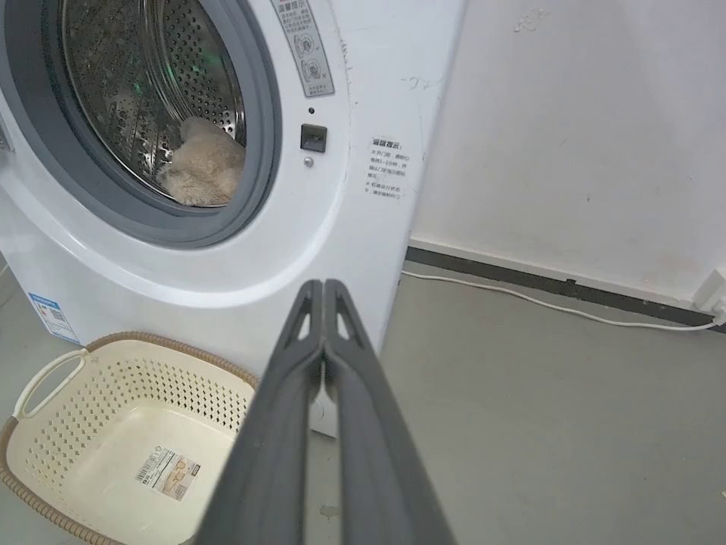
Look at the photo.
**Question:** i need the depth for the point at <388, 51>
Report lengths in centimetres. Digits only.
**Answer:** 25.0

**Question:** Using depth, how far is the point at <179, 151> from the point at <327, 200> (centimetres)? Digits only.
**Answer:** 31.8

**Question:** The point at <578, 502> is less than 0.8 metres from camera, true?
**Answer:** yes

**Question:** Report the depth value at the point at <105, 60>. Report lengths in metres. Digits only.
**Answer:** 0.442

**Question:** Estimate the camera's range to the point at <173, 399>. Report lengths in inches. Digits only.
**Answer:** 22.8

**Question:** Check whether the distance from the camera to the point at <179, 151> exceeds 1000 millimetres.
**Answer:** no

